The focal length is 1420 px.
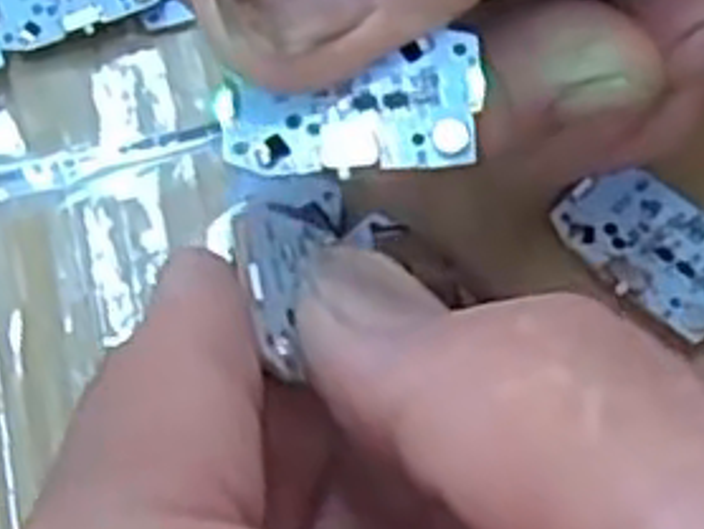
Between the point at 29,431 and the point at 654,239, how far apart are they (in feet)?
0.324

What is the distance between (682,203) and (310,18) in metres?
0.086

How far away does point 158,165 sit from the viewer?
0.760 ft

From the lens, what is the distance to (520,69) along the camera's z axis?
17.9 cm

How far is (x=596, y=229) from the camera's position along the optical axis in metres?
0.223

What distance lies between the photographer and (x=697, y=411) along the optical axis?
0.412 feet

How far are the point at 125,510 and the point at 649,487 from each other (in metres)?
0.044

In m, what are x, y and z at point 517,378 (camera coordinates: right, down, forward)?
(0.014, 0.010, 0.127)

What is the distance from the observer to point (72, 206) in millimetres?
228

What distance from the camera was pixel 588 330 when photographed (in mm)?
131

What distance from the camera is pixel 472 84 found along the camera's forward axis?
16.6 centimetres

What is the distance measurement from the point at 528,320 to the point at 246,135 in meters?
0.048

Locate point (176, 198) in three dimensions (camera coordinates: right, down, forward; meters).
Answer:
(-0.029, -0.011, 0.229)

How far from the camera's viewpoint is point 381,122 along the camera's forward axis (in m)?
0.166

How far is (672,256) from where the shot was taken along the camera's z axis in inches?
8.69

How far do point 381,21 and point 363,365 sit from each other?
1.82 inches

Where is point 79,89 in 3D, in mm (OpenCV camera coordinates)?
(-46, -30, 237)
